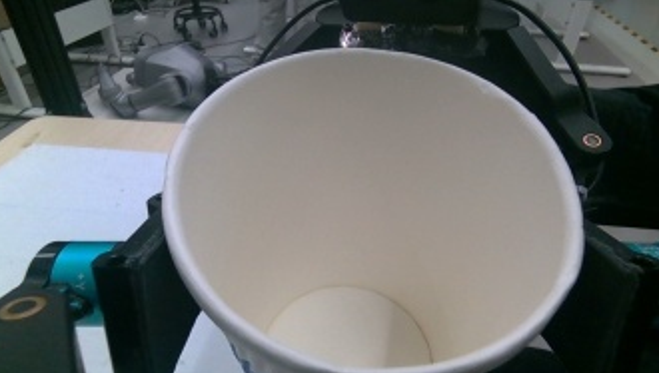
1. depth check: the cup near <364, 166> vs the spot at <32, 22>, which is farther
spot at <32, 22>
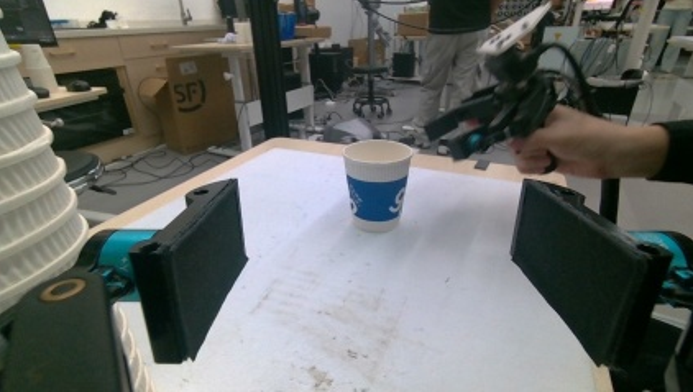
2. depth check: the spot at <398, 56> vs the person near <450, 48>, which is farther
spot at <398, 56>
